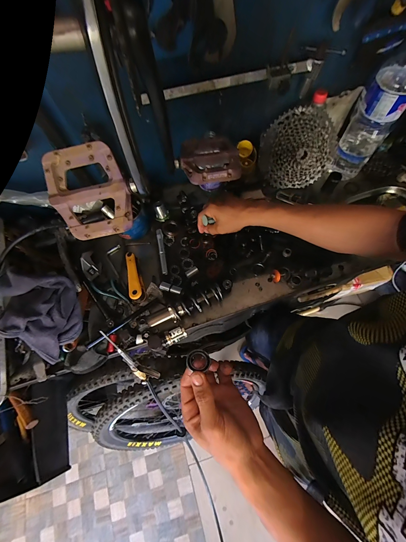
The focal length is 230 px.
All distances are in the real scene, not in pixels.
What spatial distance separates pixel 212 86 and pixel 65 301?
1.762ft

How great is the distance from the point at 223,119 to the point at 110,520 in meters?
1.66

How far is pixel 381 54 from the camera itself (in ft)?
1.68

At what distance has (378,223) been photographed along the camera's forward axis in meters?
0.36

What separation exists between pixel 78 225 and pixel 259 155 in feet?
1.70

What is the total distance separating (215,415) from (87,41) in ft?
1.22

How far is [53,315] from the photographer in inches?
18.46

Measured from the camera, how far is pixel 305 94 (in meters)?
0.56

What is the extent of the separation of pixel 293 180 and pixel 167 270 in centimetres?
43.3

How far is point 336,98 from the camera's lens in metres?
0.60

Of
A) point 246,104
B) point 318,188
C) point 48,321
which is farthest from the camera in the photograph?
point 318,188

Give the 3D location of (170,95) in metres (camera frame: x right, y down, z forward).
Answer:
(-0.065, -0.351, 0.464)

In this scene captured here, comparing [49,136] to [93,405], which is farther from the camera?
[93,405]

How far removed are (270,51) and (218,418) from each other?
31.13 inches

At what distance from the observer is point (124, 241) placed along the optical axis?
0.63 metres

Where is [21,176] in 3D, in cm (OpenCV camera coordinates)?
(-38.9, -20.1, 49.6)

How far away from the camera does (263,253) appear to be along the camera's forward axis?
586mm

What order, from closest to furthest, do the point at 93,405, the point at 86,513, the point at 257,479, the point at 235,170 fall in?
the point at 257,479 < the point at 235,170 < the point at 93,405 < the point at 86,513

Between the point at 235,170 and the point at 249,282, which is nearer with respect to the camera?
the point at 235,170

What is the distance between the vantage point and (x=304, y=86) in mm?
540

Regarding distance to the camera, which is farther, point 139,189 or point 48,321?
point 48,321

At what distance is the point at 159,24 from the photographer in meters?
0.37

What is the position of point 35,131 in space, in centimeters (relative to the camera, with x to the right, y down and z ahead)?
(-32.8, -27.3, 45.4)
